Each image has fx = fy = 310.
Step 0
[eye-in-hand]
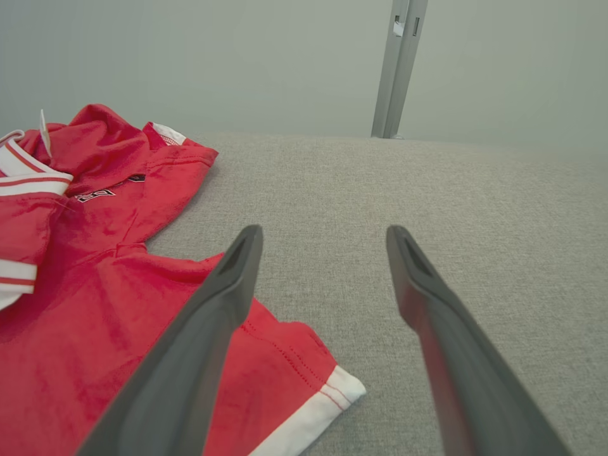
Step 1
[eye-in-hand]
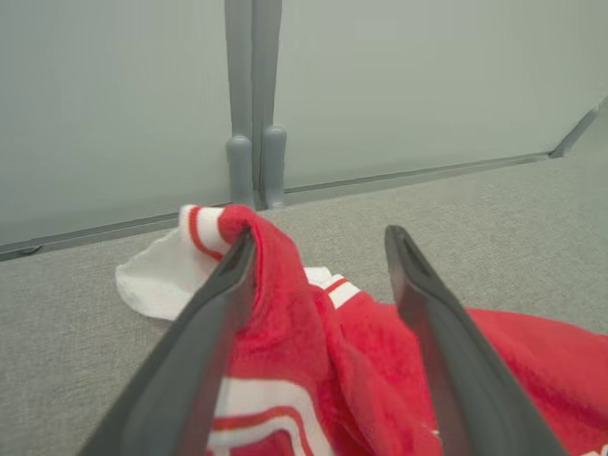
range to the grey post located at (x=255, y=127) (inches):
20
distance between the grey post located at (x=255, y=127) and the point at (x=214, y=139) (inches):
3
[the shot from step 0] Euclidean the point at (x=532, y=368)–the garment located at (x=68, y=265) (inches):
12
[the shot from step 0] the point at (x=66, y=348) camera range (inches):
7
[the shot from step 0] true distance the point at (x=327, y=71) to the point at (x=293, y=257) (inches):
22
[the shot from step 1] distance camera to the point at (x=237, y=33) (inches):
15
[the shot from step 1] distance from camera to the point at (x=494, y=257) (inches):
10
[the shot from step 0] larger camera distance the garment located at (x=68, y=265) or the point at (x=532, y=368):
garment located at (x=68, y=265)
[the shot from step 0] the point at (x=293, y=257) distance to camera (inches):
10
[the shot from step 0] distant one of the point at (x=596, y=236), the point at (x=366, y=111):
point at (x=366, y=111)
